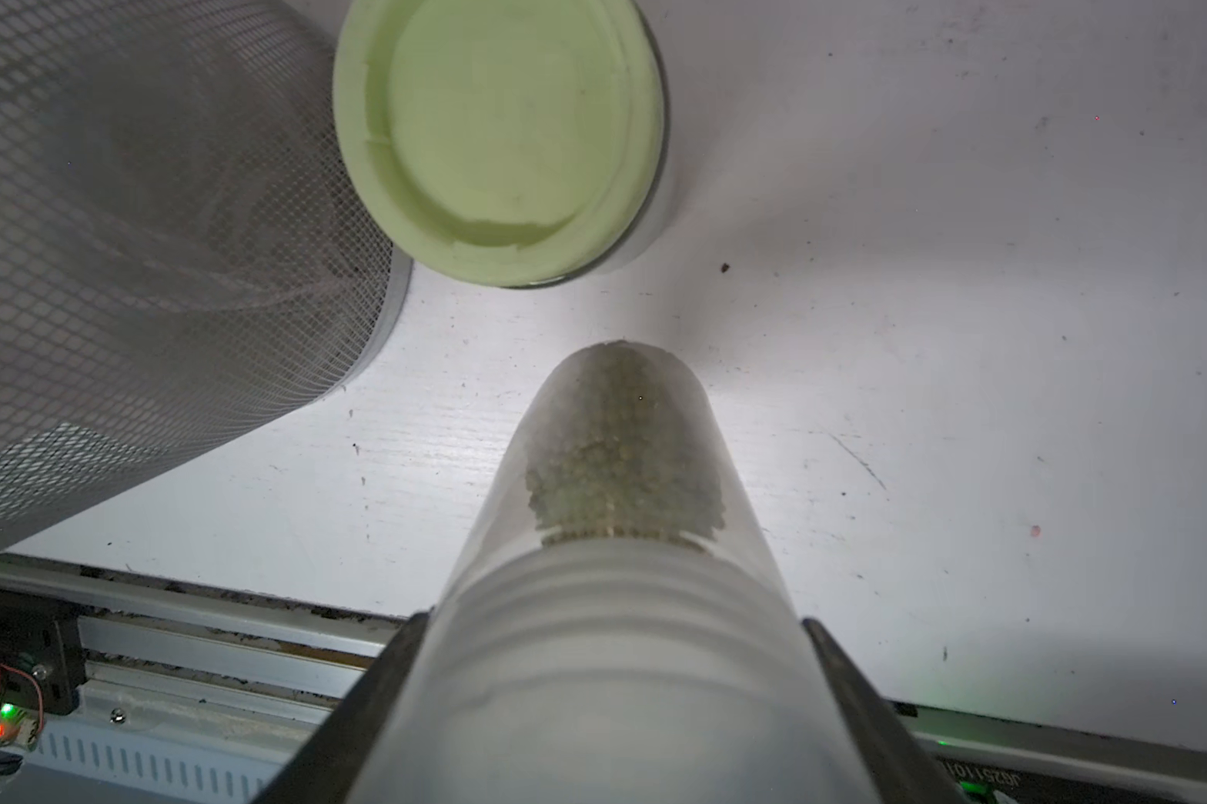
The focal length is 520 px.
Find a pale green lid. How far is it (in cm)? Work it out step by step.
Location: (495, 67)
Endpoints: (338, 134), (655, 61)
Apparent span = sqrt((655 - 338)^2 + (134 - 61)^2) = 325 px
Real span: about 8.0 cm
Depth = focal length * real span / apparent span = 520 * 8.0 / 325 = 12.8 cm
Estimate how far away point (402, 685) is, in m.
0.07
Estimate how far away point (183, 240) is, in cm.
14.4
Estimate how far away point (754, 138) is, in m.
0.22
